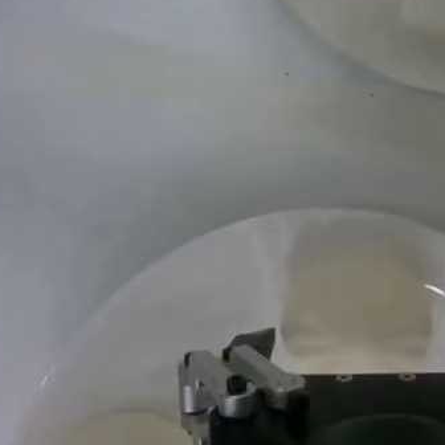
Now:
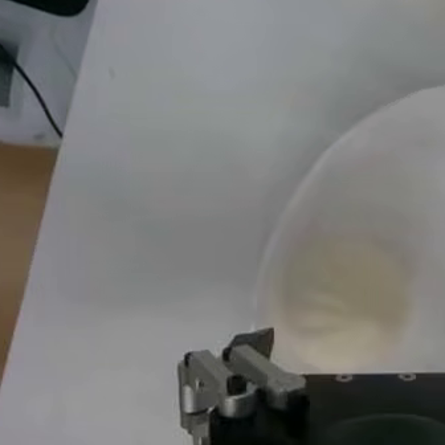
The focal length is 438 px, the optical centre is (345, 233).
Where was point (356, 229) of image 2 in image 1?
[153, 392]
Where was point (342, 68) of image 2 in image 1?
[135, 197]
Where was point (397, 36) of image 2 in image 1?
[203, 152]
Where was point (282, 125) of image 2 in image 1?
[63, 271]
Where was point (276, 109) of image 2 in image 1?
[54, 253]
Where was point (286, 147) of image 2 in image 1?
[69, 297]
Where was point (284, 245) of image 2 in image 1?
[54, 424]
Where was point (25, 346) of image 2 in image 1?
out of view
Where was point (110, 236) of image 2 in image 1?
out of view
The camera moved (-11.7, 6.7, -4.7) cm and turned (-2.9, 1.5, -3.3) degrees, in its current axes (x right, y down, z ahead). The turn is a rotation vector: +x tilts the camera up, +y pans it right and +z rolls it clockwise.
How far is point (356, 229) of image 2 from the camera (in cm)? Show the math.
Match in image 1: (153, 392)
Lens distortion: small
Corrected for the turn = (153, 392) rotated by (2.9, -1.5, 3.3) degrees = (134, 358)
Parallax in x = 134 - 356 = -222 px
Pixels from centre = 134 - 345 = -211 px
Depth = (focal length × move right - pixels from centre × move ahead) / parallax = (438 × (-11.7) - (-211) × (-4.7)) / (-222) = (-5124.6 - 991.7) / (-222) = -6116.3 / (-222) = 27.6 cm
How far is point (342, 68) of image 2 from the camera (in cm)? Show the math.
Match in image 1: (135, 197)
Lens distortion: small
Corrected for the turn = (135, 197) rotated by (2.9, -1.5, 3.3) degrees = (122, 161)
Parallax in x = 122 - 342 = -220 px
Pixels from centre = 122 - 345 = -223 px
Depth = (focal length × move right - pixels from centre × move ahead) / parallax = (438 × (-11.7) - (-223) × (-4.7)) / (-220) = (-5124.6 - 1048.1) / (-220) = -6172.7 / (-220) = 28.1 cm
